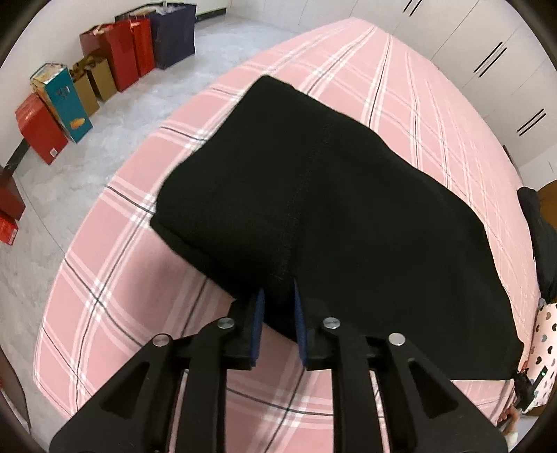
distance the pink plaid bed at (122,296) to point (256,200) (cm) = 11.8
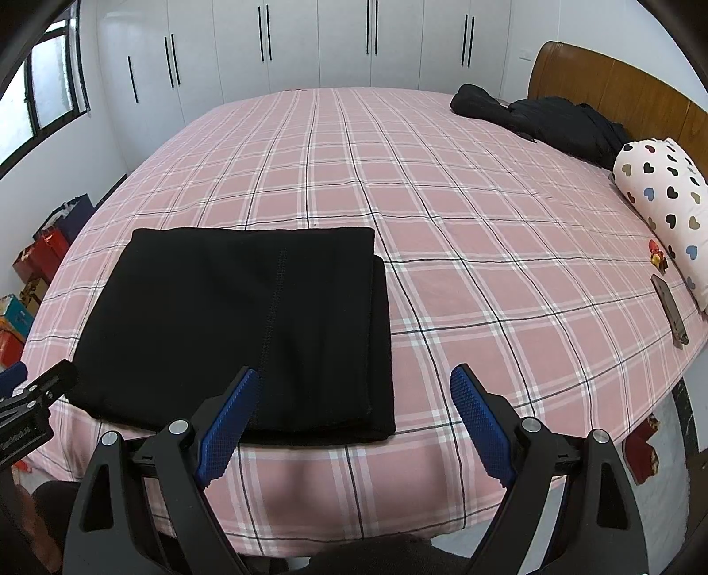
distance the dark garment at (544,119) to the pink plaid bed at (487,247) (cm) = 93.8
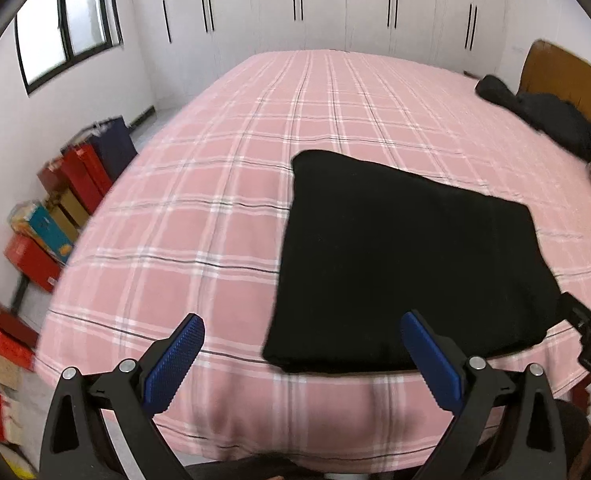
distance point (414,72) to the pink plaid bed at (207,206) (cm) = 104.6
